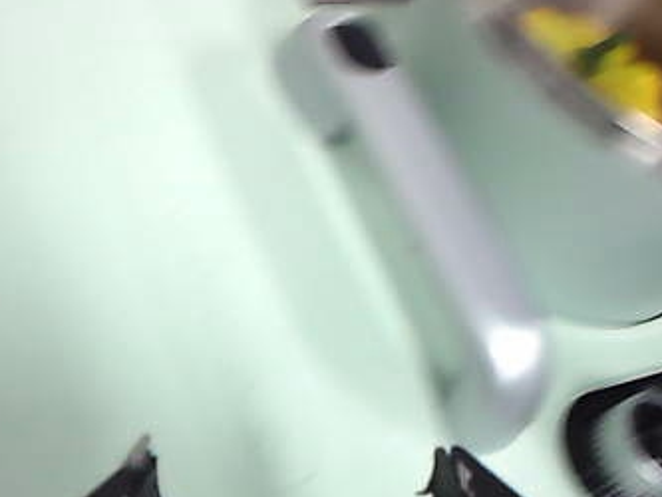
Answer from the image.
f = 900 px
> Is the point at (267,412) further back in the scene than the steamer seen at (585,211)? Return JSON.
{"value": false}
